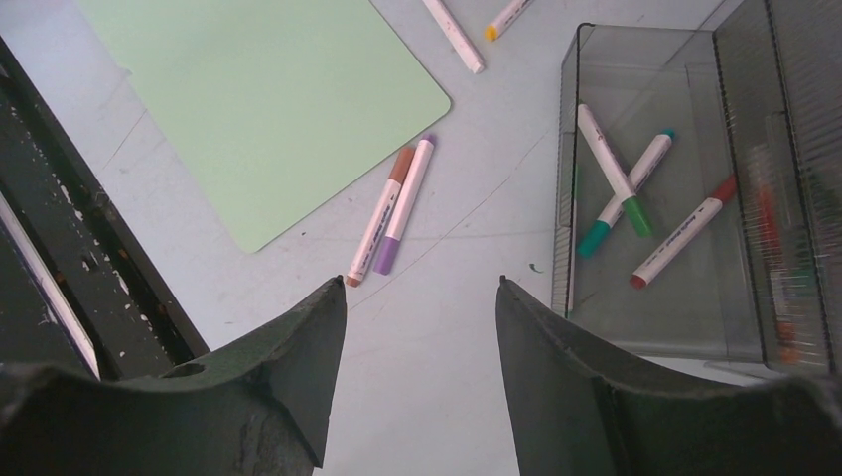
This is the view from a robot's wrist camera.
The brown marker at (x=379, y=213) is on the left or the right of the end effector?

Left

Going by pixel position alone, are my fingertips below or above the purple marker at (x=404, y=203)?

Below

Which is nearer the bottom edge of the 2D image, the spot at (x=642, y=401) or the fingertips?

The spot at (x=642, y=401)

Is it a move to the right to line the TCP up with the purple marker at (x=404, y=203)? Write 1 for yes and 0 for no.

0

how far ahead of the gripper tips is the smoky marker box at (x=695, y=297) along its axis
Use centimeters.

9.2 centimeters

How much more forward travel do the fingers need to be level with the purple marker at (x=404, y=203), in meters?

0.161 meters

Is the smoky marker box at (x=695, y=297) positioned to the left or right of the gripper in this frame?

Right

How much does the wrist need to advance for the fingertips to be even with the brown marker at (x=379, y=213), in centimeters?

15.4 centimeters

